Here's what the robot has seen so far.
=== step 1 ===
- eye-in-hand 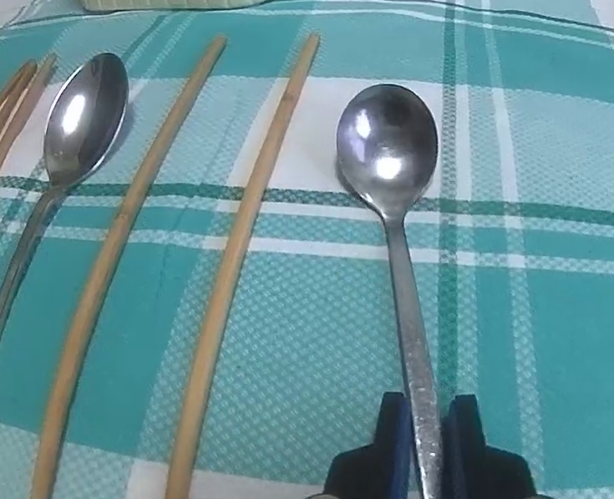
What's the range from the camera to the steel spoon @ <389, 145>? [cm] 16.8 centimeters
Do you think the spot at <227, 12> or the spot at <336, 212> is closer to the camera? The spot at <336, 212>
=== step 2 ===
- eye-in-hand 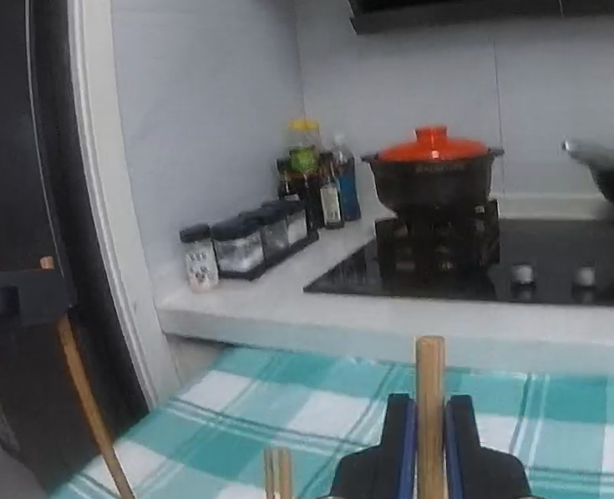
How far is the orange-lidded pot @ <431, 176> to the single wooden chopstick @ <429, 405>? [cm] 70.2 centimeters
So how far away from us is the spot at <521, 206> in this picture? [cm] 101.9 centimeters
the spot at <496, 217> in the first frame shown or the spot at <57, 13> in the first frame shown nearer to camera The spot at <496, 217> in the first frame shown
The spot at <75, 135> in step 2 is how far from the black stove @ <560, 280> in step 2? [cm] 76.1 centimeters
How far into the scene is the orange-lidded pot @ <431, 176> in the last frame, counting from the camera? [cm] 78.5 centimeters
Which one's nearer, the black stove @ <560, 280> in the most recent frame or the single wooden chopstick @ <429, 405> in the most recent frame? The single wooden chopstick
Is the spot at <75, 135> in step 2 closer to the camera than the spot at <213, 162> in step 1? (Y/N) N
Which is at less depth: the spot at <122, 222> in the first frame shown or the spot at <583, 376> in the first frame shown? The spot at <583, 376> in the first frame shown
